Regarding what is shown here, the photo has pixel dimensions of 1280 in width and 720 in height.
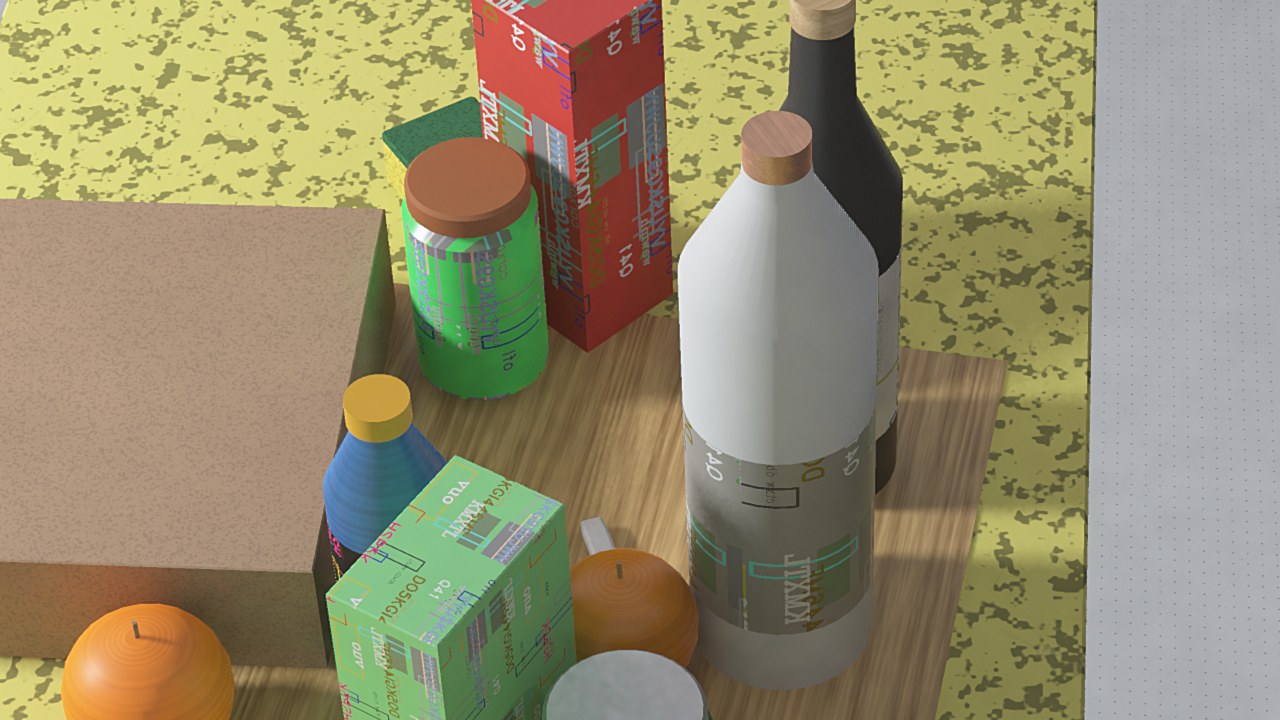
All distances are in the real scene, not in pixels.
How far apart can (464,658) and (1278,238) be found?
71.70 inches

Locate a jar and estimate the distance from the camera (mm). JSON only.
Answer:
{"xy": [475, 268], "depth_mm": 1706}

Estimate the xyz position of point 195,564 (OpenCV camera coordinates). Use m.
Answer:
(-0.209, 0.096, 1.609)

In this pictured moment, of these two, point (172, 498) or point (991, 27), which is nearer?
point (172, 498)

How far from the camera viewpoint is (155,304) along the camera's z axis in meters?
1.737

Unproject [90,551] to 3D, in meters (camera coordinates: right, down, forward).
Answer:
(-0.259, 0.090, 1.617)

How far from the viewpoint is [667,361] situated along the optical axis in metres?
1.795

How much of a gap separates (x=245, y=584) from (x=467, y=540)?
17.0cm

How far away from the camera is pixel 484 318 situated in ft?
5.679

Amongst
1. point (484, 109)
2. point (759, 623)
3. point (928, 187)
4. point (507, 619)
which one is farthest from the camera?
point (928, 187)

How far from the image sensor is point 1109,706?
9.068 ft

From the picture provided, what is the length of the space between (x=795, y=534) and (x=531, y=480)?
22.0 centimetres

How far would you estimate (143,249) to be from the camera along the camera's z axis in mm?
1767

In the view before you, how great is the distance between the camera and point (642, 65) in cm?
170.7

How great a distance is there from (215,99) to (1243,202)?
146.6cm

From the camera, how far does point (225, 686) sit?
1587mm

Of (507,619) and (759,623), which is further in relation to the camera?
(759,623)

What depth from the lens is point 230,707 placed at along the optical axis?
1.595 metres
